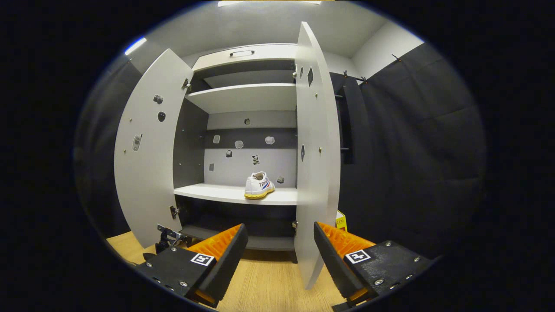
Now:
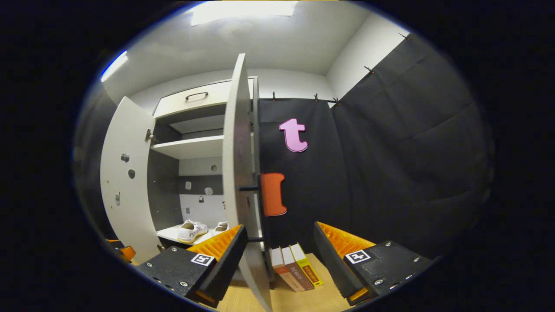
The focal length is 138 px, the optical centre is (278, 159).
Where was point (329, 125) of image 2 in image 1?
[358, 99]
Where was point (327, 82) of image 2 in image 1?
[353, 64]
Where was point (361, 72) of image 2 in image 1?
[388, 58]
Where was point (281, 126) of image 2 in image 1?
hidden
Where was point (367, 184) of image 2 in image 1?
[389, 157]
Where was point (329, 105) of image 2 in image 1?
[358, 82]
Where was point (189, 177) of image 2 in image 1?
[219, 131]
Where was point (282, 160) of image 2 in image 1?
hidden
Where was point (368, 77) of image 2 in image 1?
[395, 64]
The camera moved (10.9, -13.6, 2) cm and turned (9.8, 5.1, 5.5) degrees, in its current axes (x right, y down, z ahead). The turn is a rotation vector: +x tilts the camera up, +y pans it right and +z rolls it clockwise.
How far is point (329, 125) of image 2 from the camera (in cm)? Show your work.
Same point in image 1: (358, 99)
Lens distortion: too large to triangulate
Depth ≈ 98.7 cm
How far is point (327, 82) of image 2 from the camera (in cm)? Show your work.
Same point in image 1: (353, 64)
Lens distortion: too large to triangulate
Depth ≈ 176.0 cm
